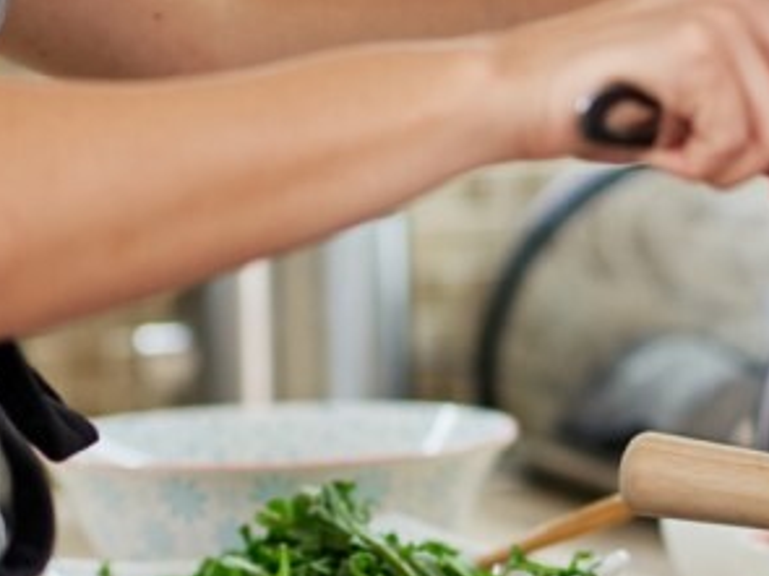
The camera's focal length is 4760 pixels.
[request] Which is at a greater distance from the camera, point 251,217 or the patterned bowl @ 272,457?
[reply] The patterned bowl @ 272,457 is more distant.
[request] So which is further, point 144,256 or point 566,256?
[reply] Probably point 566,256.
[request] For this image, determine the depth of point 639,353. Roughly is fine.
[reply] About 277 cm from the camera.
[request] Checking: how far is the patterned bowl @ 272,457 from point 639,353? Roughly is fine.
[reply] The distance is about 28 cm.
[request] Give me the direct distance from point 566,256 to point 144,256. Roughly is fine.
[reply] Somewhere around 129 cm.
